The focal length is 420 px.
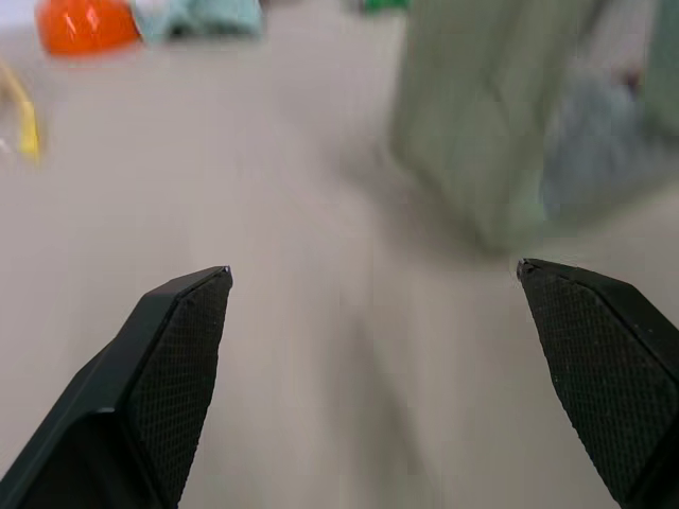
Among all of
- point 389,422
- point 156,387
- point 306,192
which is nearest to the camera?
point 156,387

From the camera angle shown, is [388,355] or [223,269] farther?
[388,355]

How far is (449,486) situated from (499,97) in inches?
5.26

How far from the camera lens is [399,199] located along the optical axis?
0.774 ft

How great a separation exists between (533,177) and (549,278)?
8.9cm

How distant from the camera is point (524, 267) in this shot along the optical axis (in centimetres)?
10.1

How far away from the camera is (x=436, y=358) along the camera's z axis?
157mm

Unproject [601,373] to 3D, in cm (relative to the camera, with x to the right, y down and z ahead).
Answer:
(4.4, 2.0, 7.1)

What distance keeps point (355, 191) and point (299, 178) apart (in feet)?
0.12

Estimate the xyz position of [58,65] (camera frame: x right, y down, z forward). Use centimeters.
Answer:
(-29.1, -19.5, 43.2)

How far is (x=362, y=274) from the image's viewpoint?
19.4 cm

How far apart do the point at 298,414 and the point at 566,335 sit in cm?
9.3

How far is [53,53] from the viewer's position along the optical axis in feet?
1.46

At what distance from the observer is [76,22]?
1.426ft

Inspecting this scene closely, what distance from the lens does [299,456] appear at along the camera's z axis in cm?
13.2

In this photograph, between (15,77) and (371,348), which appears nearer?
(371,348)

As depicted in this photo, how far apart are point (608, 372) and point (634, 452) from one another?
0.01 metres

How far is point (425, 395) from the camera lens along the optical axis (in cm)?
14.7

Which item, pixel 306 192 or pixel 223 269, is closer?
pixel 223 269

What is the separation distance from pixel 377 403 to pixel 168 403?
0.09m

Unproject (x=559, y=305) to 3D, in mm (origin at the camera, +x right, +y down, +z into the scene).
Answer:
(44, 11, 85)

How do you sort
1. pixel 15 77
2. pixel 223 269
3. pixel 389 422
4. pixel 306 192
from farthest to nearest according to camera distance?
pixel 15 77 > pixel 306 192 > pixel 389 422 > pixel 223 269

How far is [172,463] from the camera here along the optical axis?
65mm
